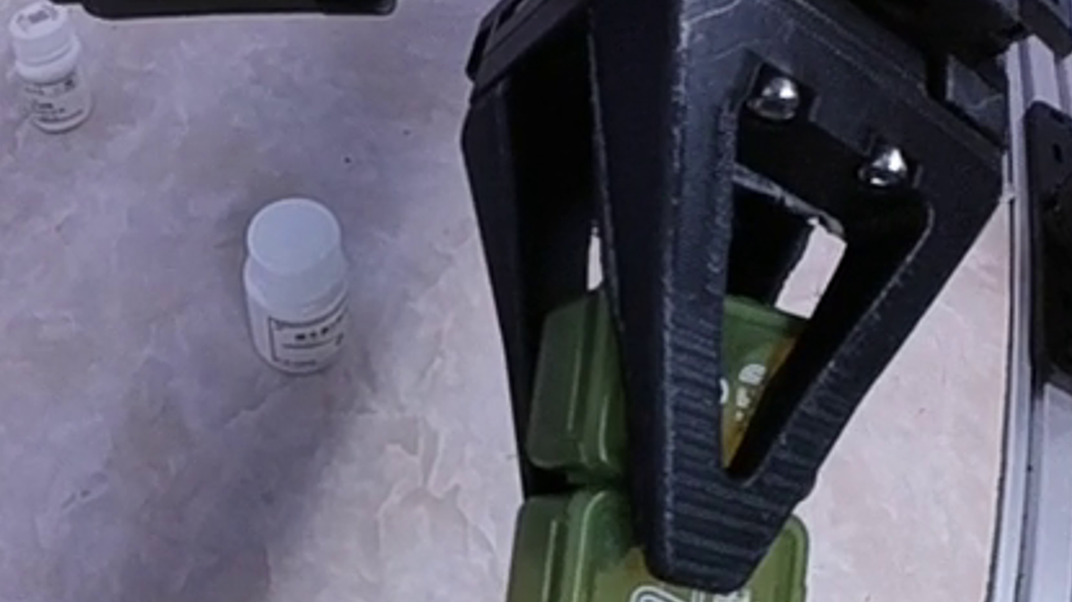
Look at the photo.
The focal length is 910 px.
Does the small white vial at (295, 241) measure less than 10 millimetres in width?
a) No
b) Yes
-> a
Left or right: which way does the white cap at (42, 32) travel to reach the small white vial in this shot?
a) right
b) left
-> a
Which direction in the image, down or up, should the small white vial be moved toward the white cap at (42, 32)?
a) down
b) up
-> b
